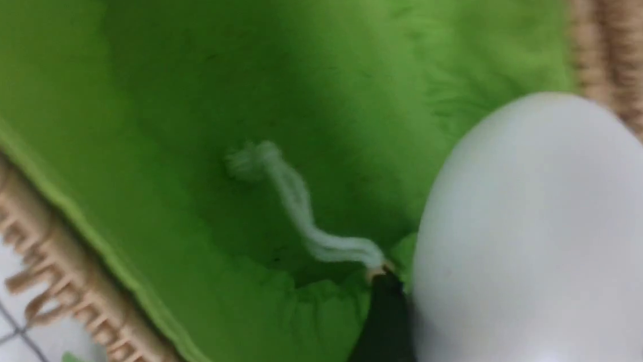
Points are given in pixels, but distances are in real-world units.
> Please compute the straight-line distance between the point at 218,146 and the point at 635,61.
roughly 168mm
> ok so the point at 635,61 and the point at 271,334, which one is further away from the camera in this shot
The point at 271,334 is more distant.
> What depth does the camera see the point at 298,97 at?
Somewhere near 243mm.
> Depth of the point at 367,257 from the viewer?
That's 250mm.
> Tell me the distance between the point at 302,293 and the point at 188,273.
About 77mm.
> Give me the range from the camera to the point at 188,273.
I'd estimate 197mm.
